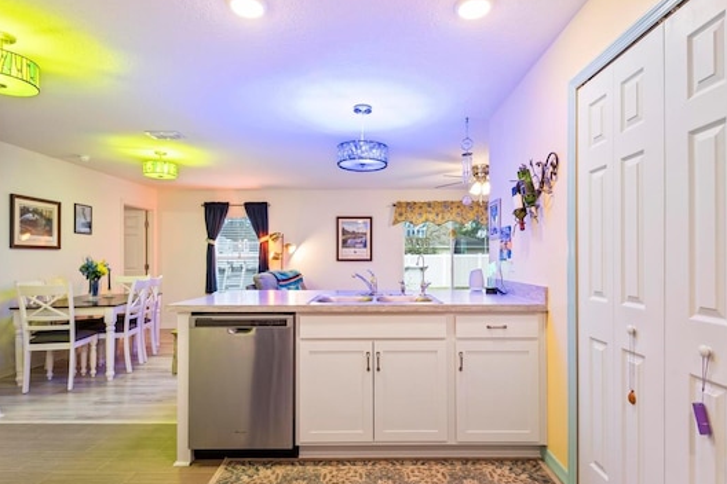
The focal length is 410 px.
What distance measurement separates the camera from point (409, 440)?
2309mm

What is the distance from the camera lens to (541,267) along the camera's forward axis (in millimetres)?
2395

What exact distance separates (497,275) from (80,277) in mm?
5082

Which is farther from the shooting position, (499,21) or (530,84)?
(530,84)

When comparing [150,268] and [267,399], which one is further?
[150,268]

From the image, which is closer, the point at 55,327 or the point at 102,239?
the point at 55,327

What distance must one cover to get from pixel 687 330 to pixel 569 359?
0.80m

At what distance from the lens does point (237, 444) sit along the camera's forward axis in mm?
2328

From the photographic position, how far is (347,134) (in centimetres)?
397

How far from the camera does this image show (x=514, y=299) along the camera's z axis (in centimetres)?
255

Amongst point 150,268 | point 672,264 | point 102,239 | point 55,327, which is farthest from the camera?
point 150,268

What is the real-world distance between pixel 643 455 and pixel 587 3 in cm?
194

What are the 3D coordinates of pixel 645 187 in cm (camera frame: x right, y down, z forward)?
(102, -20, 149)

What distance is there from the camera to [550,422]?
224cm

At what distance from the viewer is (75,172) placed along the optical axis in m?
5.27

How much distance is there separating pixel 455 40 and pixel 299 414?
2.25m

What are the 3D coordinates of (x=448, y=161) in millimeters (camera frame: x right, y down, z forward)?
(1042, -981, 5089)

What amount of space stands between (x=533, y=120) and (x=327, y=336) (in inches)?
71.1

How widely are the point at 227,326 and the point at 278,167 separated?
3.38 meters

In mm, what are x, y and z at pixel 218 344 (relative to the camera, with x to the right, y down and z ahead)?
(-833, 592, 2361)

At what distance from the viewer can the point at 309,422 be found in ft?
7.65

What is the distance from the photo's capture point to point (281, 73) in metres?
2.67

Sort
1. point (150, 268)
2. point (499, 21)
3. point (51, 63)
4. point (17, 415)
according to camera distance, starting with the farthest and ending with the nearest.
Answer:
point (150, 268), point (17, 415), point (51, 63), point (499, 21)
